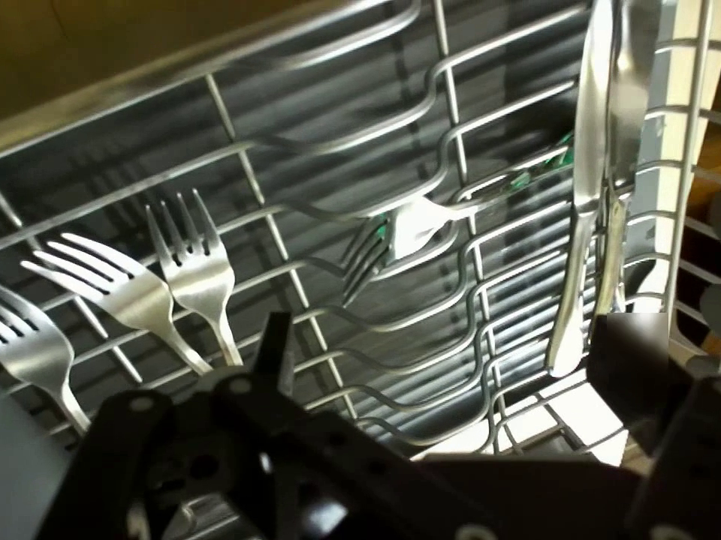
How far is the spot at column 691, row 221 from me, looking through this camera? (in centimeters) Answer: 29.5
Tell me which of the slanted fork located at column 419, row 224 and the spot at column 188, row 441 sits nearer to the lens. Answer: spot at column 188, row 441
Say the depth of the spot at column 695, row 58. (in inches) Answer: 9.6
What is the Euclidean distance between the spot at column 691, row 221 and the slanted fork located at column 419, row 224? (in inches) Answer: 6.5
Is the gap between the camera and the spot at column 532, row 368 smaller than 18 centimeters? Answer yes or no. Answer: no
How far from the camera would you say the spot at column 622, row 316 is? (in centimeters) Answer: 15.3
